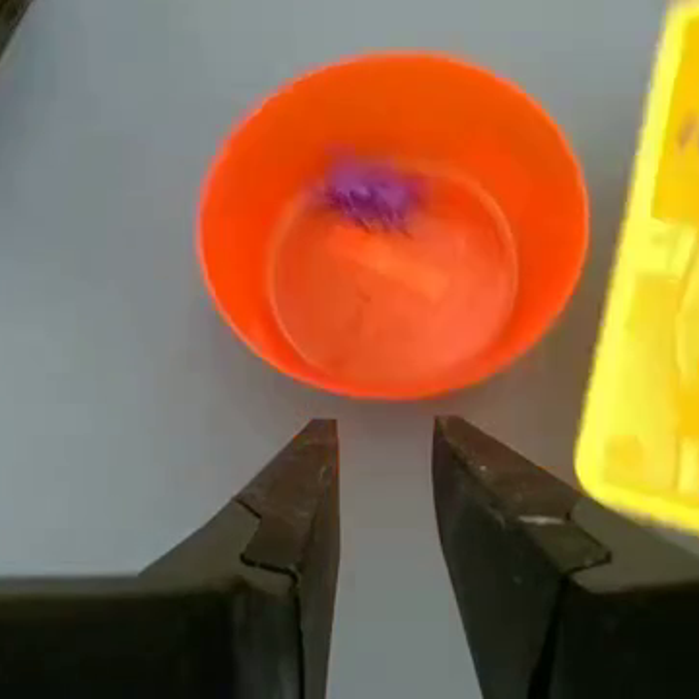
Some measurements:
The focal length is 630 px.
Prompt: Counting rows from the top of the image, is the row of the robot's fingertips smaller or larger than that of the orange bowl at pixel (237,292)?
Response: Larger

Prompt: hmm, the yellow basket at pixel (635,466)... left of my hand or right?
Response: Right

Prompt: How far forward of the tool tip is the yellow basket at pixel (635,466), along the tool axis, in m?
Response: 0.08 meters

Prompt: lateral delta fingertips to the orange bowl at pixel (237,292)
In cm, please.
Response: Left: 4 centimeters

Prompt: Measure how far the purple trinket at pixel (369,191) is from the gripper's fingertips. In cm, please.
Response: 15 centimeters

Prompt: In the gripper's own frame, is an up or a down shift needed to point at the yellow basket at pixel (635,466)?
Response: Down

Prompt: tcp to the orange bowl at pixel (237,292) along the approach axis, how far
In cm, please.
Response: 11 centimeters

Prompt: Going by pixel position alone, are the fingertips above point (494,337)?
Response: No

